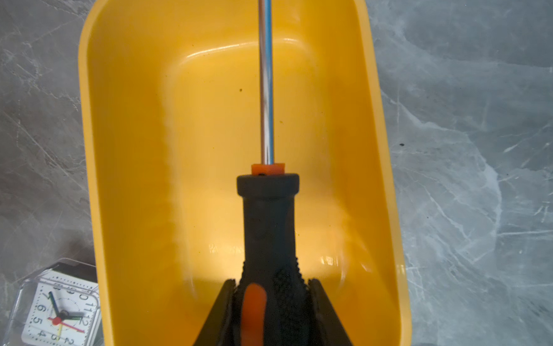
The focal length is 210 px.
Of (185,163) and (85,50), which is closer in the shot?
(85,50)

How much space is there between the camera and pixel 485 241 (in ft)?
0.545

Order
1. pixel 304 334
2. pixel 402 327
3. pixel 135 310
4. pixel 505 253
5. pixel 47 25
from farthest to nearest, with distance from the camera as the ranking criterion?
pixel 47 25 → pixel 505 253 → pixel 135 310 → pixel 402 327 → pixel 304 334

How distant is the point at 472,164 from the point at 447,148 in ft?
0.075

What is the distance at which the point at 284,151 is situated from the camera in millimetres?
175

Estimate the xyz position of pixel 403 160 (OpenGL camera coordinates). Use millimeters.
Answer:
(104, 10, -171)

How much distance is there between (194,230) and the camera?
0.179 m

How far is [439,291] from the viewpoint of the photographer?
0.168 meters

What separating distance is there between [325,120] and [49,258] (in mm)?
267

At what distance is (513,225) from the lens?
16.5 cm

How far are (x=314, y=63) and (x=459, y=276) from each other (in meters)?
0.197

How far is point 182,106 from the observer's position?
0.592 feet

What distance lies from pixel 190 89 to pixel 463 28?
0.755ft

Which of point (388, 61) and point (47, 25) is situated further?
point (47, 25)

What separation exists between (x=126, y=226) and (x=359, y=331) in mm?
160

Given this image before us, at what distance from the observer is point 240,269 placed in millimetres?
176

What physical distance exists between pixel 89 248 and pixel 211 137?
0.468ft

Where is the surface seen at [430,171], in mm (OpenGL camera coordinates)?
(125, 1, -170)

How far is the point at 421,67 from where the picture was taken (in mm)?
171

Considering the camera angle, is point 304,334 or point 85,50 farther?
point 85,50

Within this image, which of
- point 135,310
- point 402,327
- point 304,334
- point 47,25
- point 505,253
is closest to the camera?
point 304,334

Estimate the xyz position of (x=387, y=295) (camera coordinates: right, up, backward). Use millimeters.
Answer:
(61, -63, -117)

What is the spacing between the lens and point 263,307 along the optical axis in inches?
2.92
